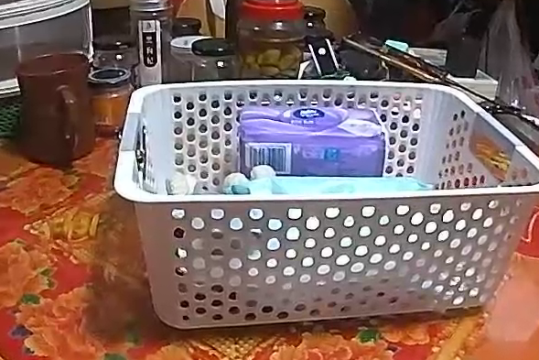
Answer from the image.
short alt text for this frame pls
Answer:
Plastic basket on a floral tablecloth
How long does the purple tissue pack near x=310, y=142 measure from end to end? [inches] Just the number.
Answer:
5.1
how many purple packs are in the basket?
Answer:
one
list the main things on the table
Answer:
basket, mug, jars, tablecloth
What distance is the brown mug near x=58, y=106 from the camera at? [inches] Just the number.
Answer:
24.6
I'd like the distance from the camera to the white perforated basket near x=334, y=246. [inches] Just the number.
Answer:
15.1
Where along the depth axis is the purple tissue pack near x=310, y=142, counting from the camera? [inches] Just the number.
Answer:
18.7
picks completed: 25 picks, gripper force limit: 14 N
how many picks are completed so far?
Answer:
25 picks have been completed.
